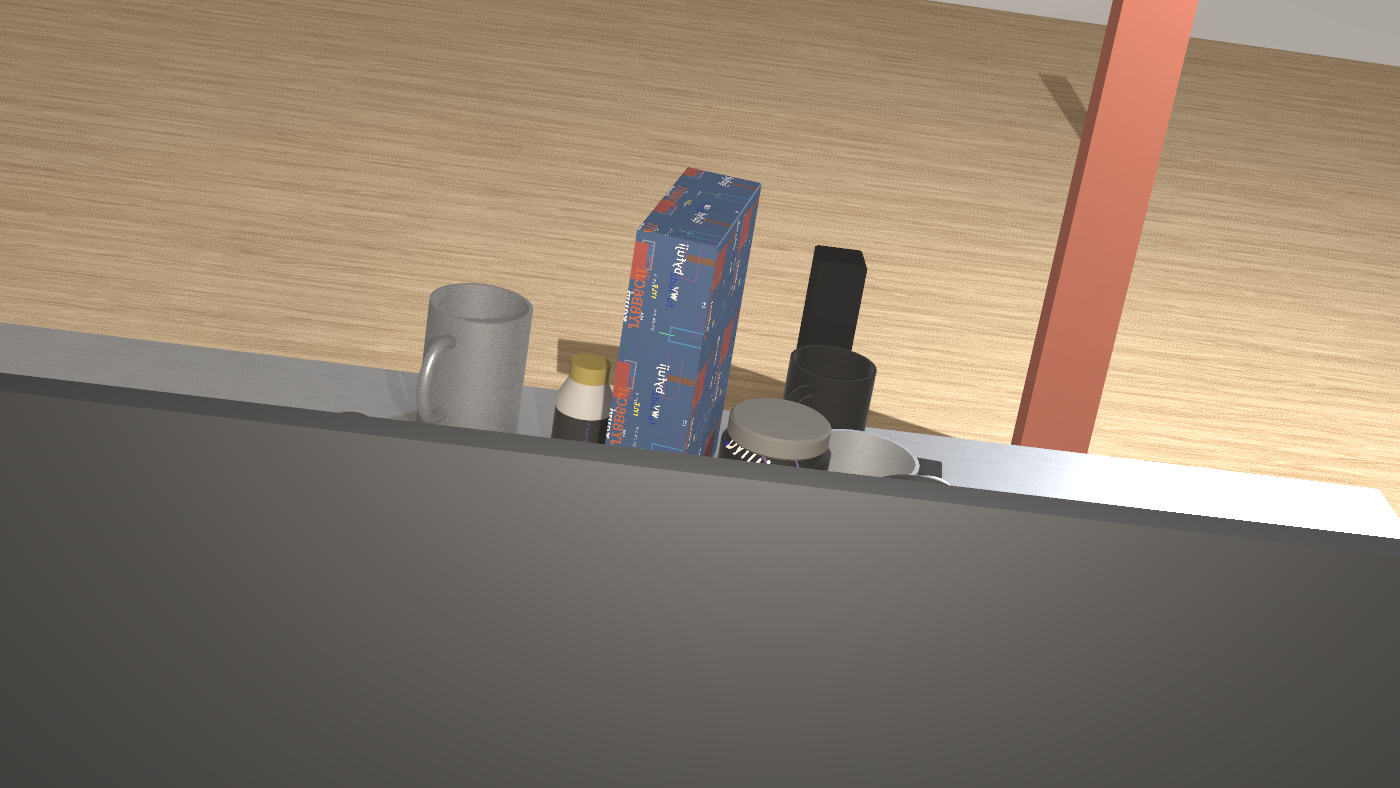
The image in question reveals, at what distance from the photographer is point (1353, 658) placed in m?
1.148

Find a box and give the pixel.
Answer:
(683,315)

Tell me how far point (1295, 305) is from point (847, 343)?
4.120 feet

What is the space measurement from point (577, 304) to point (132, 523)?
2.704m

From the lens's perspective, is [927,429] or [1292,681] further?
[927,429]

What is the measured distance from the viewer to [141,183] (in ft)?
13.085

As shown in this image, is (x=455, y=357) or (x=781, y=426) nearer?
(x=781, y=426)

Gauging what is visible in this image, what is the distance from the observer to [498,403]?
1.734m

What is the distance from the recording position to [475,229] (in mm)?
4031

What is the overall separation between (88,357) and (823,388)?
22.78 inches

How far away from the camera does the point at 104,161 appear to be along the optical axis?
406.0 centimetres

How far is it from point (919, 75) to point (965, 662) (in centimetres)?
439.9

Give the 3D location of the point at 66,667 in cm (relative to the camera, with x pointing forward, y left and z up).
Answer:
(112.0, 31.3, -13.5)

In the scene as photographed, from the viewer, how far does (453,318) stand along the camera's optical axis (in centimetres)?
170.2

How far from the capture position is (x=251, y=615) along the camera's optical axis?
3.648ft

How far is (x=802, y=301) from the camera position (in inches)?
155.63

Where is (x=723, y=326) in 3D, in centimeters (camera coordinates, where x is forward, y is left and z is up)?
(168.5, -1.7, 5.0)

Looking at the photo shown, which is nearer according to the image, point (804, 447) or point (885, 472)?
point (804, 447)
